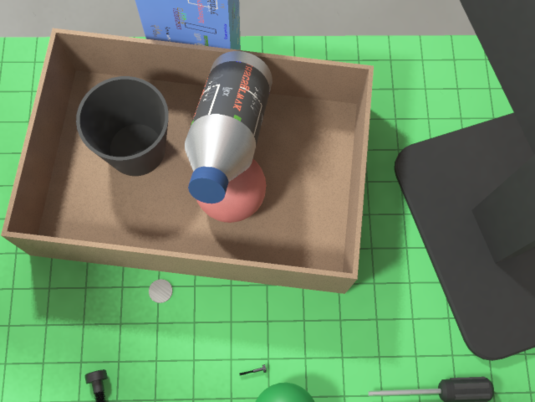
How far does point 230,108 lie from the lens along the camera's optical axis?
1.767 ft

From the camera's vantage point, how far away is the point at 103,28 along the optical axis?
1.596 m

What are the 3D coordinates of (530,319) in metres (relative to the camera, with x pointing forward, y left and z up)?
(0.600, -0.242, -0.109)

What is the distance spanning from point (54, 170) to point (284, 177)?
0.226 meters

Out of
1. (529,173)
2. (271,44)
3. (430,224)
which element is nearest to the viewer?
(529,173)

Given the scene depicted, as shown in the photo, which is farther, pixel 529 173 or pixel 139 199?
pixel 139 199

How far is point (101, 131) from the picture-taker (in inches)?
24.49

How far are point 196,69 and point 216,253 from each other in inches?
7.13

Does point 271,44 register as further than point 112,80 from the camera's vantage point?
Yes

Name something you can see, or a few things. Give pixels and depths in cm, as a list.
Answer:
- bottle (226, 123): 52.7 cm
- cup (124, 124): 64.8 cm

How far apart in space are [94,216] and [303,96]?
0.789 feet

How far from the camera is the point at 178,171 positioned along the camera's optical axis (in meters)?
0.643

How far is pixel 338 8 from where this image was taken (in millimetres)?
1629

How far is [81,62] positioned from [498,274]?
45.6cm

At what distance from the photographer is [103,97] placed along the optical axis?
0.599 meters

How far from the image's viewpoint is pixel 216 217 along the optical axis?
1.939 ft

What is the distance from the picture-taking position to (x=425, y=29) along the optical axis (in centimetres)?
161.7

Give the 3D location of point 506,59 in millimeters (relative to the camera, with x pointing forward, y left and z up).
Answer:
(538, -198, 116)
